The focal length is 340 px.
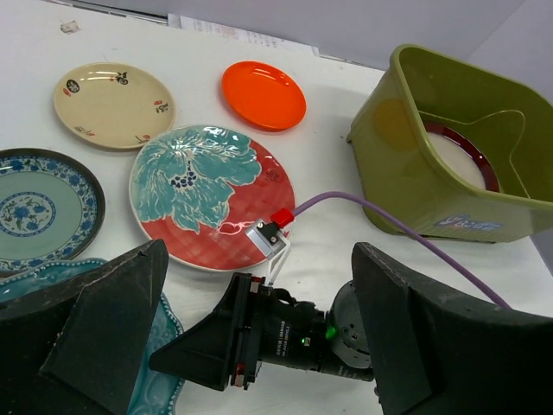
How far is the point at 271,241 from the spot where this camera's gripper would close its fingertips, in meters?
0.187

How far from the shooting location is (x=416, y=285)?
0.304 ft

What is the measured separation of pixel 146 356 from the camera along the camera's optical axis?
32.2cm

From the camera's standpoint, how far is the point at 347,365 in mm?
286

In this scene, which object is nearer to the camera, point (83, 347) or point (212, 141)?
point (83, 347)

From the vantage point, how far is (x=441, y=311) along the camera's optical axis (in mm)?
73

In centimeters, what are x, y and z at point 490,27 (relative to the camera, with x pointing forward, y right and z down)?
(79.5, 52.2, -43.4)

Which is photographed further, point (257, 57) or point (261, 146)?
point (257, 57)

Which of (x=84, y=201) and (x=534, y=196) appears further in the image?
(x=534, y=196)

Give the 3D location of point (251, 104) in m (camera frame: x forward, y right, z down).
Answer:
(0.563, -0.032, -0.177)

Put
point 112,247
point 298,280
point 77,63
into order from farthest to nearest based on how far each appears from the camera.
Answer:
point 77,63, point 298,280, point 112,247

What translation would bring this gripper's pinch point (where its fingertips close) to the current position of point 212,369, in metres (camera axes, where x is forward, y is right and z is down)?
(0.139, -0.044, 0.119)

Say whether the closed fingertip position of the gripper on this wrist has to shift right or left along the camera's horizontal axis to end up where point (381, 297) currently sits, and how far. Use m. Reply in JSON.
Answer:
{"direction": "right", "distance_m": 0.041}

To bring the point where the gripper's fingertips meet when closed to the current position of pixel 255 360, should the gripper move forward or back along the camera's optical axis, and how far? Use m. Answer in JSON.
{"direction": "forward", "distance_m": 0.137}

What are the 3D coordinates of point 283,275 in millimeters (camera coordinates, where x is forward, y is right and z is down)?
(441, 18, 84)

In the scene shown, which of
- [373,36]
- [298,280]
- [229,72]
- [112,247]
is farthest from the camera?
[373,36]

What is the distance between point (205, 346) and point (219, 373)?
0.025 metres

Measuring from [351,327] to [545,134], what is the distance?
24.99 inches

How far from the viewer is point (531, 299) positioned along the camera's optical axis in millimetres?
594

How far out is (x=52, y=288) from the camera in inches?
3.71

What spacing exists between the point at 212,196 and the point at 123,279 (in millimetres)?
339

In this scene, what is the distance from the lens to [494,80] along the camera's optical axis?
590 millimetres

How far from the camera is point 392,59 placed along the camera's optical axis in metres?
0.484

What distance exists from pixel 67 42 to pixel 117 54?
6.7 cm

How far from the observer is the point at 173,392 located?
1.035ft

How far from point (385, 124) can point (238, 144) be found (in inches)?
8.56

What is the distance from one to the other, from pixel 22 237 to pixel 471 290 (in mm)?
629
